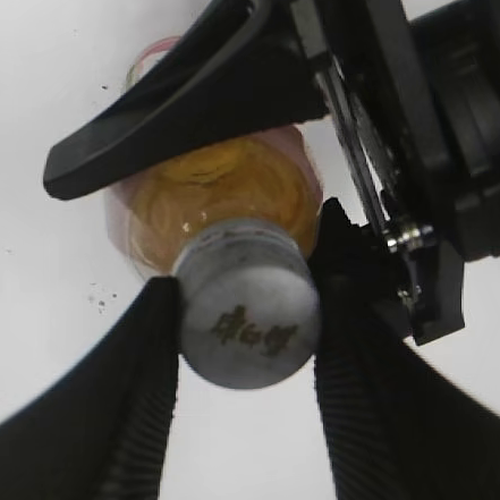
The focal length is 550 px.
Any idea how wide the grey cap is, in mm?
about 27 millimetres
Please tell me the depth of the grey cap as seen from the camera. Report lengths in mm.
about 108 millimetres
